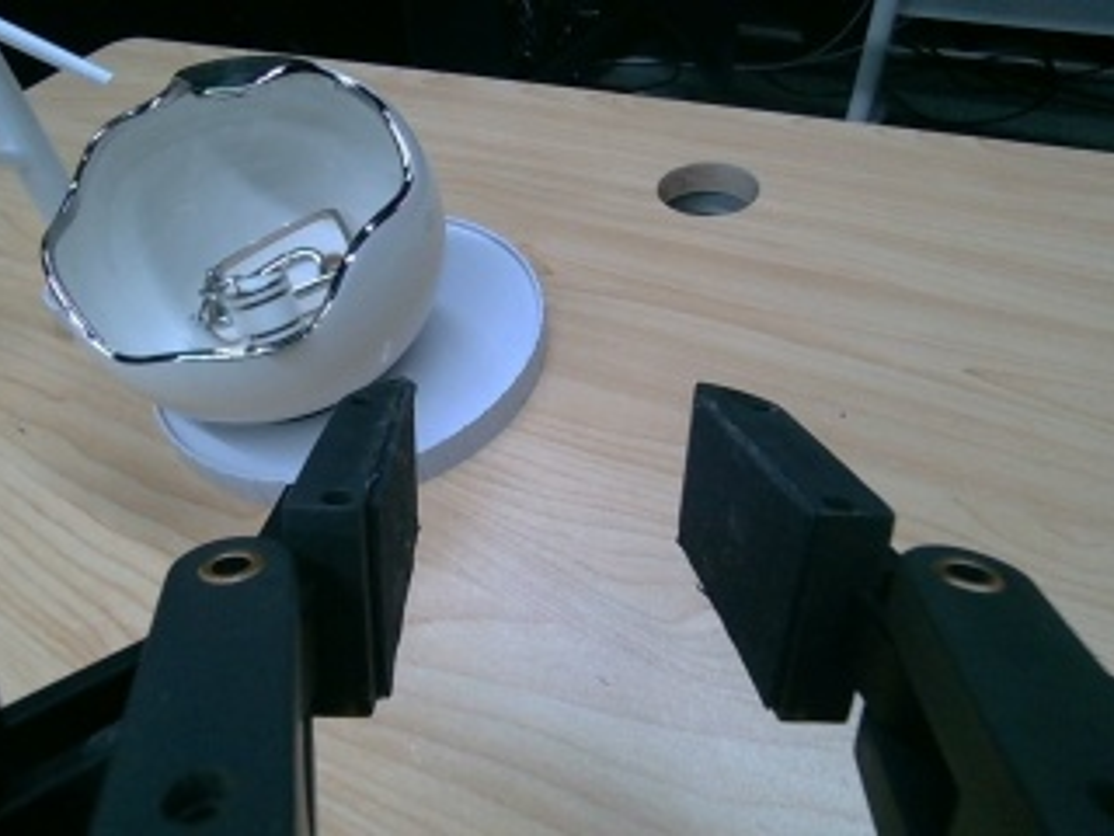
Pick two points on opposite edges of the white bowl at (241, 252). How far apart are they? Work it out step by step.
Physical size ≈ 12.5 cm
Opposite edges: (118, 376), (389, 105)
Apparent size = √((389 − 118)² + (376 − 105)²) = 383 px
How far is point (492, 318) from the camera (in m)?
0.31
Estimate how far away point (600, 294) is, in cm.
33.5
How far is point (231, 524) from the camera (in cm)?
27.6
